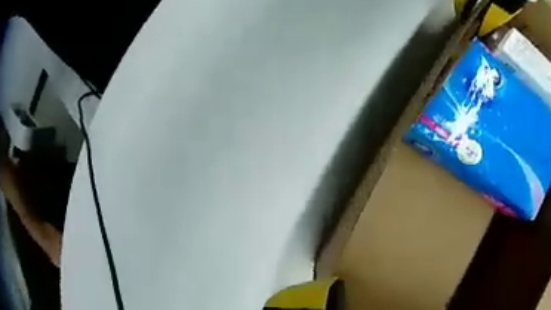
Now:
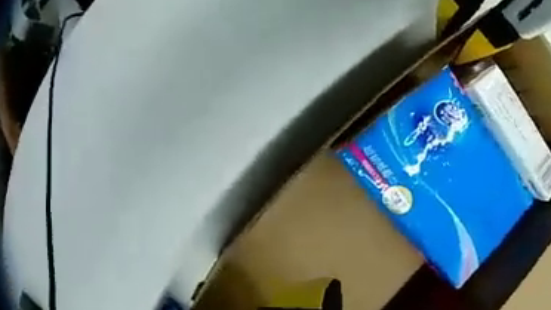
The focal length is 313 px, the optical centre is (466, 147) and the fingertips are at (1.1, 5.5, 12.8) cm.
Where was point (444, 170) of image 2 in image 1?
[498, 119]
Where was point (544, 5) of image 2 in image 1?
out of view
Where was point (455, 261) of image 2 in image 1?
[526, 195]
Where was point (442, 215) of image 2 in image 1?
[507, 157]
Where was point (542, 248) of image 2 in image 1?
out of view
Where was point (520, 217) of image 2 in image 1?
out of view
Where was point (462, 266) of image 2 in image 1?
[533, 198]
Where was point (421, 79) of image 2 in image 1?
[458, 53]
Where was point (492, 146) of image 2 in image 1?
[527, 93]
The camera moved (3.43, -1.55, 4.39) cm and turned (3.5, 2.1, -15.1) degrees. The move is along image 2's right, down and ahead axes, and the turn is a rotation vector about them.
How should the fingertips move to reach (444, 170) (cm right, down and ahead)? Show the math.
Match in image 1: (498, 119)
Lens distortion: small
Without the rotation = (498, 119) rotated by (-3.5, -2.1, 15.1) degrees = (490, 146)
Disparity in x = 490 - 444 = 46 px
Pixels from centre = 490 - 466 = 24 px
Depth = (focal length × move right - pixels from centre × move ahead) / disparity = (313 × 3.43 - 24 × 4.39) / 46 = (1073.59 - 105.36) / 46 = 968.23 / 46 = 21.0 cm
Right of the camera = (x - centre x) × depth / focal length = (444 - 466) × 21.0 / 313 = -1.5 cm
Down from the camera = (y - centre y) × depth / focal length = (170 - 147) × 21.0 / 313 = 1.5 cm
Offset = (right, down, depth) - fingertips = (-1.5, 1.5, 21.0) - (1.1, 5.5, 12.8) = (-2.6, -4.0, 8.2) cm
If I closed now, would that point be between the fingertips? no
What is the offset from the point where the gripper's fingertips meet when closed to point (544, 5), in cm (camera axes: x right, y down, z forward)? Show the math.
Match in image 1: out of view, so can't triangulate
Estimated depth ≈ 16.6 cm
Right of the camera ≈ 4.6 cm
Down from the camera ≈ -8.3 cm
Offset = (right, down, depth) - fingertips = (4.6, -8.3, 16.6) - (1.1, 5.5, 12.8) = (3.5, -13.8, 3.8) cm
If I closed now, would that point be between the fingertips? no
